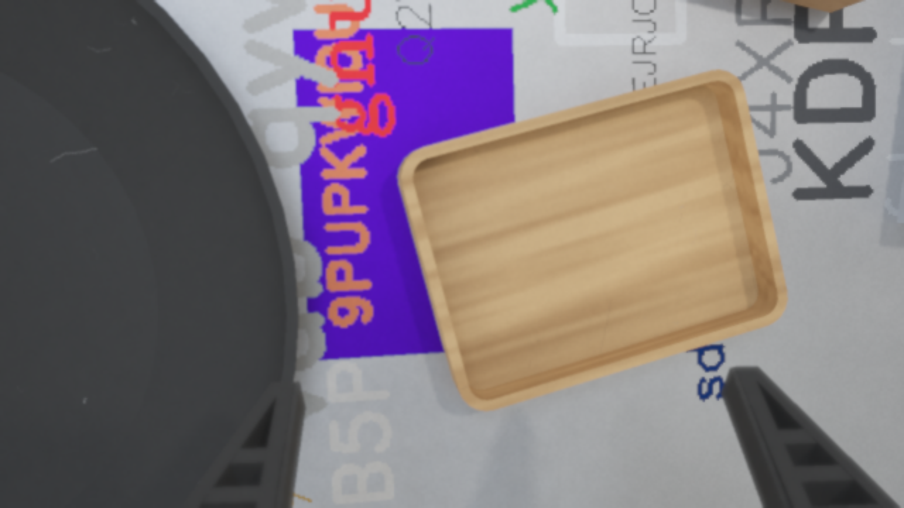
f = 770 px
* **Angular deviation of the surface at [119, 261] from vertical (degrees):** 90
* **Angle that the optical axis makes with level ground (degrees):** 80
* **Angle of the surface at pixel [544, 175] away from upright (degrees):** 90
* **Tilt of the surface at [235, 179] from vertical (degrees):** 67
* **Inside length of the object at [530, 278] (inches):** 3
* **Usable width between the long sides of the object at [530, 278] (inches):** 2
